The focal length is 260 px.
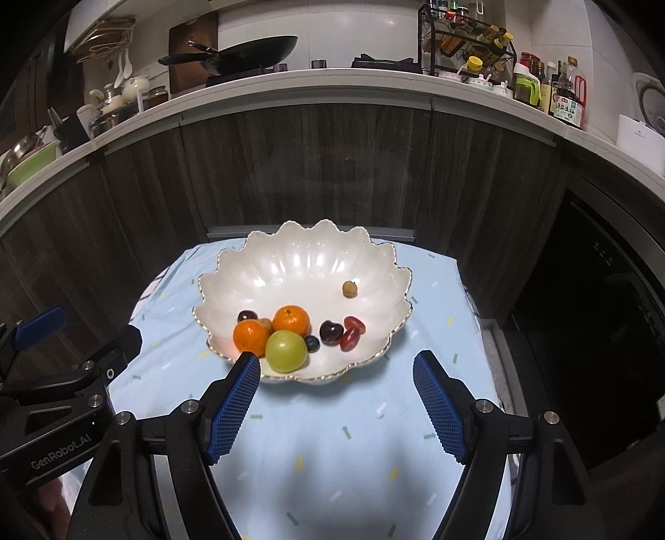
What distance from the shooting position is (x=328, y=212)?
61.9cm

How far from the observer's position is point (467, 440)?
0.198ft

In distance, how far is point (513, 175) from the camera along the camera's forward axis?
481 millimetres

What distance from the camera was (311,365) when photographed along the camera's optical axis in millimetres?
294

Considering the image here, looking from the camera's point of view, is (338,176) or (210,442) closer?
(210,442)

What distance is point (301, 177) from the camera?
560mm

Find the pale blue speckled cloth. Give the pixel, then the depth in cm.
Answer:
(333, 457), 21.9 cm

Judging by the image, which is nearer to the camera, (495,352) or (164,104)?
(164,104)

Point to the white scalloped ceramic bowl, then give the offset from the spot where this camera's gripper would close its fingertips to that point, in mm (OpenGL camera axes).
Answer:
(299, 258), offset (-62, 83, -295)

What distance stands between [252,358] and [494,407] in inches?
3.87

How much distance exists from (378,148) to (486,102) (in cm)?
27.3

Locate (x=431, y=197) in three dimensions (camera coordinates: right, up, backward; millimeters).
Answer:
(229, 213, -564)

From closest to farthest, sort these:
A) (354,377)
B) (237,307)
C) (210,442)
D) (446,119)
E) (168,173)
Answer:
1. (210,442)
2. (354,377)
3. (237,307)
4. (446,119)
5. (168,173)

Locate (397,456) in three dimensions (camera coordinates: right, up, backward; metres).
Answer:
(0.062, -0.174, -0.216)

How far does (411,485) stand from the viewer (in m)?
0.189

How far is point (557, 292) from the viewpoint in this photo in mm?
503

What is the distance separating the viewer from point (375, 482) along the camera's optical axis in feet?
0.642

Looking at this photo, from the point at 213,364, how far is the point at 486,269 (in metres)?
0.750

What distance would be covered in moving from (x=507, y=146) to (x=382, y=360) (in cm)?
55.7

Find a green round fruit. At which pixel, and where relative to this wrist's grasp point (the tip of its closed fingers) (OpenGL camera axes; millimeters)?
(286, 351), offset (-55, -34, -138)
